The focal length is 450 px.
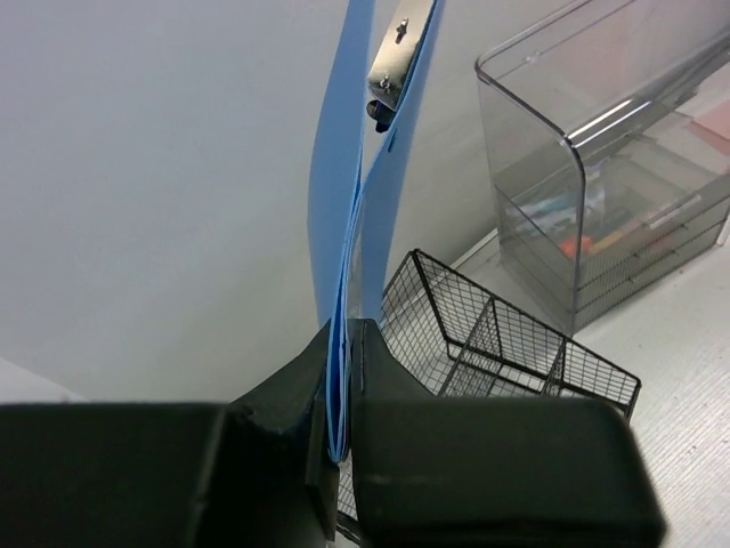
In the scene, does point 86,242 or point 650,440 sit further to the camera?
point 650,440

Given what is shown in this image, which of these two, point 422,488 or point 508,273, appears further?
point 508,273

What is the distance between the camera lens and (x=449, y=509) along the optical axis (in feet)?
0.10

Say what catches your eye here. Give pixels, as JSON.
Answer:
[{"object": "folder", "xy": [365, 194]}, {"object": "metal clip", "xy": [392, 59]}]

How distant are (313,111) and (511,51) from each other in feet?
0.69

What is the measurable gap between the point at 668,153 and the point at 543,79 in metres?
0.22

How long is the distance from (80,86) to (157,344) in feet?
0.94

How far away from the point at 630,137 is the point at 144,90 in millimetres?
417

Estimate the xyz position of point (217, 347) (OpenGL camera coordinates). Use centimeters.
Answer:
(-19.6, -8.7, -57.7)

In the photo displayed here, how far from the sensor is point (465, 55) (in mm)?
548

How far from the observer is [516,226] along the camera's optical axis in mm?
561

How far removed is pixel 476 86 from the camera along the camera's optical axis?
582mm

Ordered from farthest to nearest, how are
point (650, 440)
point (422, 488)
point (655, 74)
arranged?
point (650, 440), point (655, 74), point (422, 488)

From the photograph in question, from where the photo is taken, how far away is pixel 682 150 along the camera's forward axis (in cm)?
50.7

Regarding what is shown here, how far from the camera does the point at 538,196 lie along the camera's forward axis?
0.46 m

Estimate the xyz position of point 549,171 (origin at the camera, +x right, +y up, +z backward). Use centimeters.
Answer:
(17.0, 10.1, -41.6)

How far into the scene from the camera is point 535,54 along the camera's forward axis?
43.2 centimetres

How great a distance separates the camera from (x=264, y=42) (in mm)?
412
